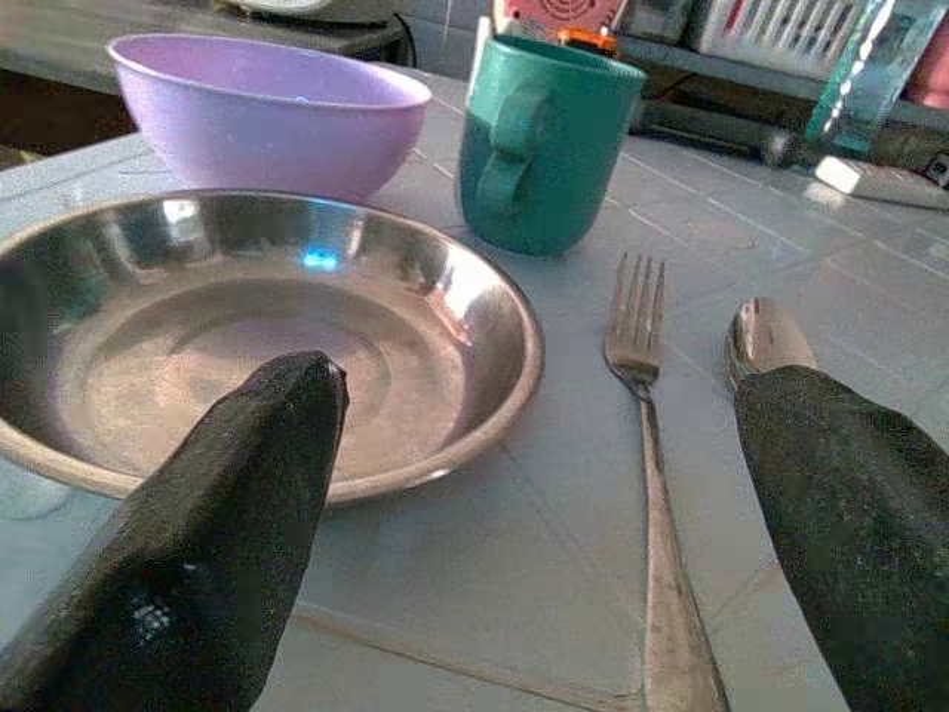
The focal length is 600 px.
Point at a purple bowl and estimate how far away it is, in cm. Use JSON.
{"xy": [235, 111], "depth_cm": 22.1}
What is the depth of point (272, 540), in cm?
7.0
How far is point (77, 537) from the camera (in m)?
0.133
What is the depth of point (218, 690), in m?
0.061
